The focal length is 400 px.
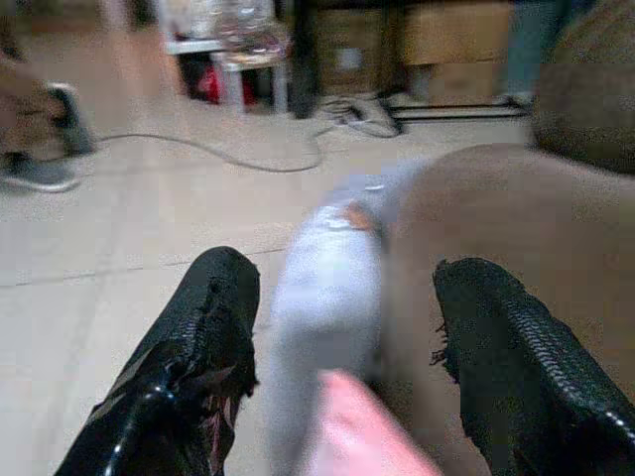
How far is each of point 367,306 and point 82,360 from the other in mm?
703

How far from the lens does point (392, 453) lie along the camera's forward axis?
32.3 centimetres

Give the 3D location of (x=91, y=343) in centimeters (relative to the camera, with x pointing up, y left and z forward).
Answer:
(-23.8, 49.5, 87.1)

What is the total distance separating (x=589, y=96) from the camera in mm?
633

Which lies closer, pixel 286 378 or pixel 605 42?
pixel 286 378

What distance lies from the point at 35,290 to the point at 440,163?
0.993 m

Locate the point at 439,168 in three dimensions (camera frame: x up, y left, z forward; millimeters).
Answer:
(107, -195, 648)

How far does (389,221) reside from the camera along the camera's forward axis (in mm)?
588

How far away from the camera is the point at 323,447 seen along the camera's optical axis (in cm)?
34.1

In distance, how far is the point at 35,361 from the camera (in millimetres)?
840

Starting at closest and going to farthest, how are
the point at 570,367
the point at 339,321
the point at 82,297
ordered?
the point at 570,367
the point at 339,321
the point at 82,297

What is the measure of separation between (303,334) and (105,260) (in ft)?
2.887

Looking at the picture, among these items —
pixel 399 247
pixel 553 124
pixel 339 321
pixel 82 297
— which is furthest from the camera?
pixel 82 297

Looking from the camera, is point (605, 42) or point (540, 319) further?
point (605, 42)

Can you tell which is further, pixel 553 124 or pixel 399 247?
pixel 553 124

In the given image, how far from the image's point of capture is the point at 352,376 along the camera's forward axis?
0.445 metres

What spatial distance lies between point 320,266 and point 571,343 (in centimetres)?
40.8

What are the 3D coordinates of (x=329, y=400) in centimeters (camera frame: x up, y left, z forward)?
(-15.0, -1.0, 36.2)

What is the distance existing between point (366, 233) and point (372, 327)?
0.148 meters

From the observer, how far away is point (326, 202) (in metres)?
0.634

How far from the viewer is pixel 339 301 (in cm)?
42.1

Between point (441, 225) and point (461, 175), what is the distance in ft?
0.449

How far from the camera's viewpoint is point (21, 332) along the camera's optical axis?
35.08 inches
